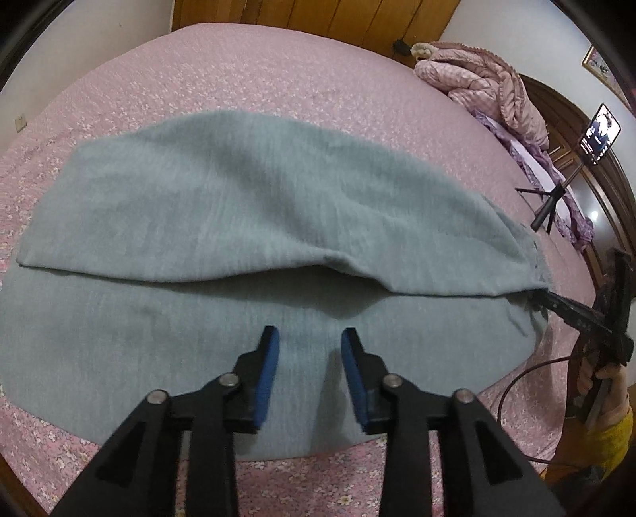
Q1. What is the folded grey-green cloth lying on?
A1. A pink floral bedspread

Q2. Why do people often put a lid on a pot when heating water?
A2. A lid keeps heat in, so the water boils sooner.

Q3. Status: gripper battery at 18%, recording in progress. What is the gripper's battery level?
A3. The gripper's battery level is 18%.

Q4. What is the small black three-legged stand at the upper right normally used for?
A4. It is used to hold a phone or camera steady.

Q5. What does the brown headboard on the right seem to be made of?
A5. Wood

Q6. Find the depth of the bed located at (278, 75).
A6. Around 13.7 inches.

